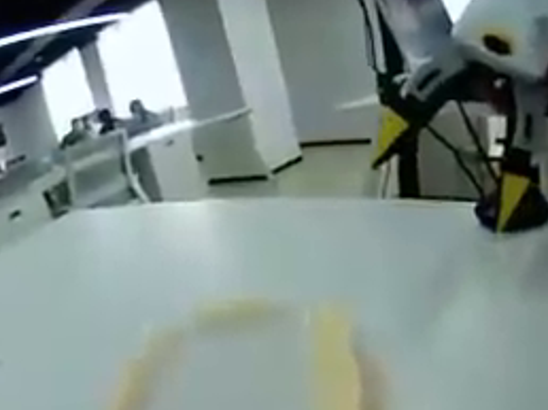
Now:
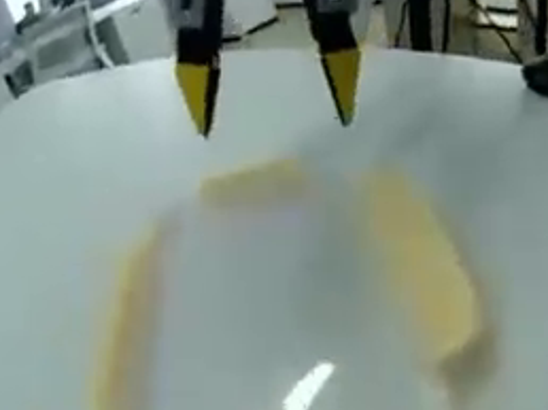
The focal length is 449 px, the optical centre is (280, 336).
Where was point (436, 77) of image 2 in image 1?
[400, 222]
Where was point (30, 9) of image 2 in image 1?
[75, 126]
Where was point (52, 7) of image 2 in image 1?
[93, 128]
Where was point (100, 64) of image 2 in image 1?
[133, 195]
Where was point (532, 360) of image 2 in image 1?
out of view
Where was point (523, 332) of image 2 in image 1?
out of view
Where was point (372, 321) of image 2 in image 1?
out of view
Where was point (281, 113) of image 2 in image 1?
[267, 256]
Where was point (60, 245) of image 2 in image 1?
[81, 351]
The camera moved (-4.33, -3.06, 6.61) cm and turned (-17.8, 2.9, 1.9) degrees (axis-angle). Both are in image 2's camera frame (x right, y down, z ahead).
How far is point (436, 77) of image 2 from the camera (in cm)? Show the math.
Match in image 1: (400, 222)
Lens distortion: too large to triangulate
Depth by eye ≈ 36.8 cm
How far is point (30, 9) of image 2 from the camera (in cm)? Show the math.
Match in image 1: (75, 126)
Lens distortion: too large to triangulate
Depth by eye ≈ 344.6 cm
